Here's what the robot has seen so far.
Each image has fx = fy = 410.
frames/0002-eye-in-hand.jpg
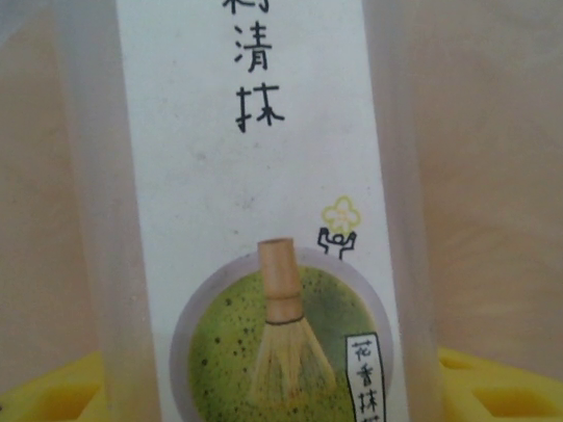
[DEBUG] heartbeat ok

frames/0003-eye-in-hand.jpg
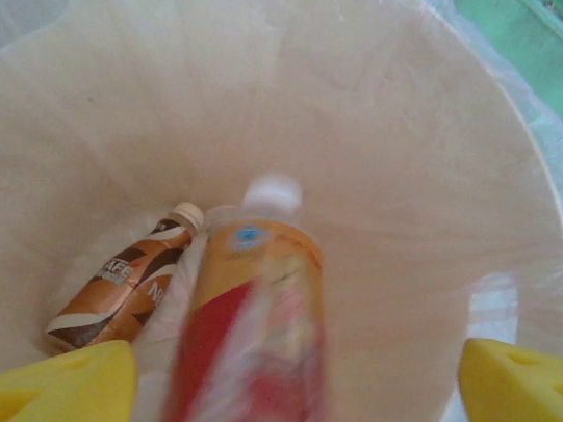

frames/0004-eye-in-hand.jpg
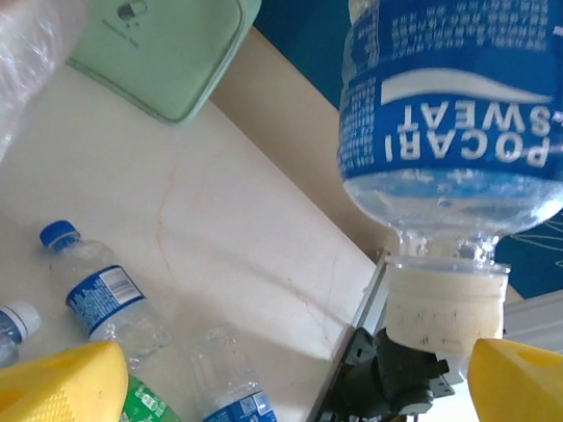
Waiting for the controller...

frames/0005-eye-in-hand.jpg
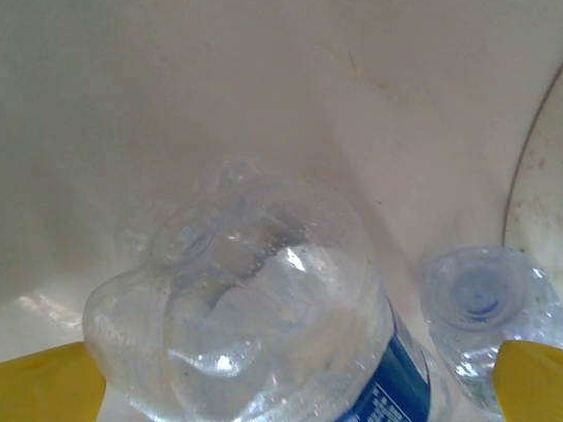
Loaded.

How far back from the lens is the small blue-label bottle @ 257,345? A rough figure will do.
0.10m

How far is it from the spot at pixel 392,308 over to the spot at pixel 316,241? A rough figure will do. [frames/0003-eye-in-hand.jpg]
0.10m

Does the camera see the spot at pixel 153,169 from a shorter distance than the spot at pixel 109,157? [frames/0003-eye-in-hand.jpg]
No

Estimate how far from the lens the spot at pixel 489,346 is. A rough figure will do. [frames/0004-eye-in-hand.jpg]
0.08m

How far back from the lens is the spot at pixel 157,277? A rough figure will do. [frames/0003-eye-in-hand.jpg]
0.34m

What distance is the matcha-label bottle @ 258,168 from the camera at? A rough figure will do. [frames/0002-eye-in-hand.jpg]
0.06m

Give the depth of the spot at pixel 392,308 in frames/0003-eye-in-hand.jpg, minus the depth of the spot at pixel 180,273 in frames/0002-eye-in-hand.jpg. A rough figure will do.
0.19m

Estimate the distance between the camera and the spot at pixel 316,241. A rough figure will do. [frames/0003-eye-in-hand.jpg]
0.34m

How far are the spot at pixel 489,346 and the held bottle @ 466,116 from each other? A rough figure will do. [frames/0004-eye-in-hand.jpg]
0.05m

